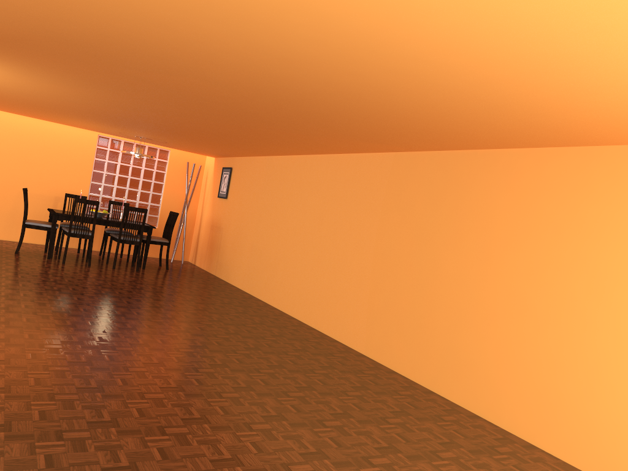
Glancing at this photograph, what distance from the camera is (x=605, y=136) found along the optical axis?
275 cm

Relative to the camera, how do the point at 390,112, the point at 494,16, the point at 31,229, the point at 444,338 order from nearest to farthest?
the point at 494,16
the point at 390,112
the point at 444,338
the point at 31,229

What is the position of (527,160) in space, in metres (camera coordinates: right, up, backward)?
(1.33, 0.47, -3.39)

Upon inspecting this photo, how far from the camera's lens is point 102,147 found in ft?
26.5

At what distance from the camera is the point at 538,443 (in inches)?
121

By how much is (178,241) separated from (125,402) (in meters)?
5.99

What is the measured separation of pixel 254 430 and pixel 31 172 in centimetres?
651

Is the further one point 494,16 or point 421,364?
point 421,364

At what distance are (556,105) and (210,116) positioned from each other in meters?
2.79

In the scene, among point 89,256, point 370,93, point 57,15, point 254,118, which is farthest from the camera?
point 89,256

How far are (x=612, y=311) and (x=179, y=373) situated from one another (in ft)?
7.93

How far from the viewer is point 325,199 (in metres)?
5.42

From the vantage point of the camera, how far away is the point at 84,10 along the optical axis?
2.20 meters

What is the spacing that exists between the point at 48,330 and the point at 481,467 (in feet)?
9.27

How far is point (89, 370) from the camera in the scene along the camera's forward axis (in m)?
3.02

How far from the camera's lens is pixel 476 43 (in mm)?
1805

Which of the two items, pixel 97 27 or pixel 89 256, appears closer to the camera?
pixel 97 27

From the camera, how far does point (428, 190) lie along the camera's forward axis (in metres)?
4.14

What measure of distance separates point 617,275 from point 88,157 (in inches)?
285

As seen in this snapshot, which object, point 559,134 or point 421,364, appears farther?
point 421,364

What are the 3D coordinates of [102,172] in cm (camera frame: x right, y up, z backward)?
(-316, 95, -812)

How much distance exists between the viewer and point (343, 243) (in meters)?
5.05

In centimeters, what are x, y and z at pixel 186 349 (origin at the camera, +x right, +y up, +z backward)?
(-88, -79, -377)
